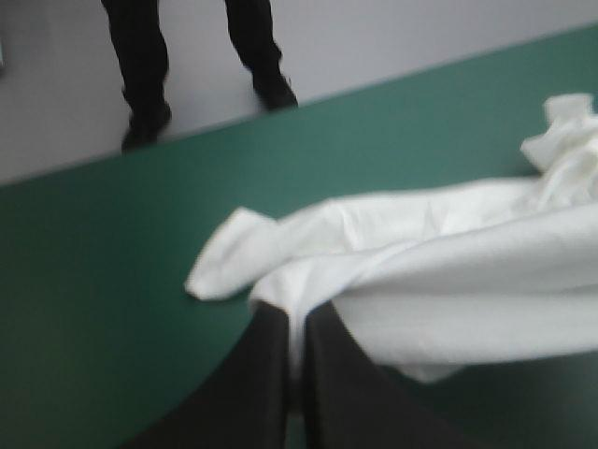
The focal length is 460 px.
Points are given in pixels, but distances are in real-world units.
dist point (157, 70) to point (561, 375): 135 cm
point (248, 79) distance from point (56, 358): 144 cm
est. distance point (66, 65) to point (332, 35): 105 cm
point (427, 174)/point (248, 79) closer to camera: Point (427, 174)
point (66, 65) z-depth: 185 cm
